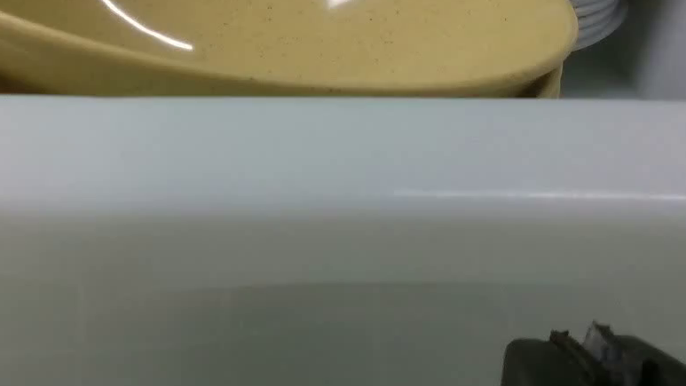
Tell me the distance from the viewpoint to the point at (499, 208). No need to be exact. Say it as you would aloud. Eleven centimetres
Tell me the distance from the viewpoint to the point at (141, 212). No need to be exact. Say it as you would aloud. Eleven centimetres
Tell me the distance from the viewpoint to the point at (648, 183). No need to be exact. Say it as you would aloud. Twelve centimetres
